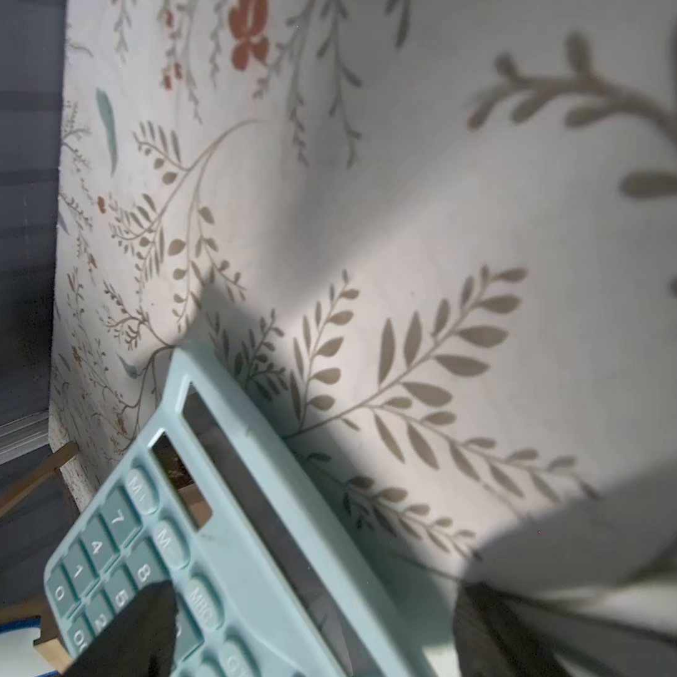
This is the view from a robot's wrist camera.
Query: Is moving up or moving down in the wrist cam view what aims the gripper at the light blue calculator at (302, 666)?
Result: down
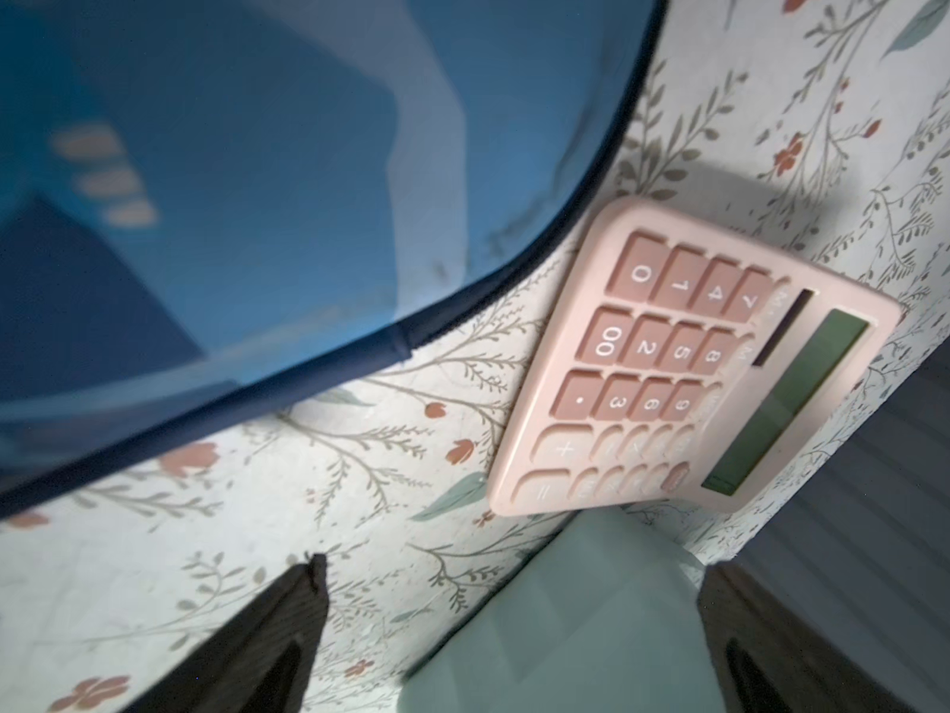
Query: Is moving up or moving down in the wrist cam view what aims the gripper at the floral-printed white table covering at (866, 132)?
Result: up
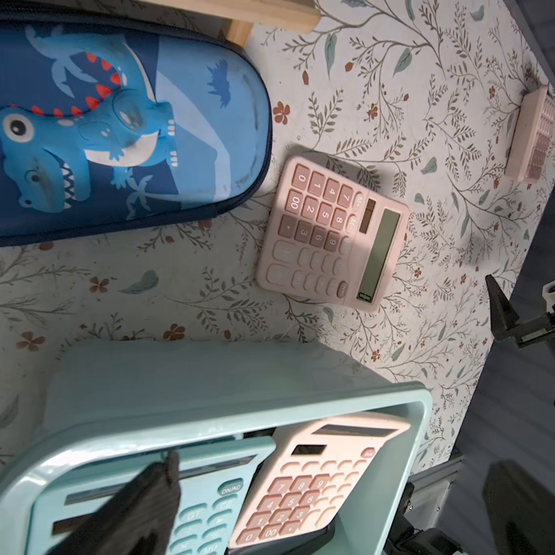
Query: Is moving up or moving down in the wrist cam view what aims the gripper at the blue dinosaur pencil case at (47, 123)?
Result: up
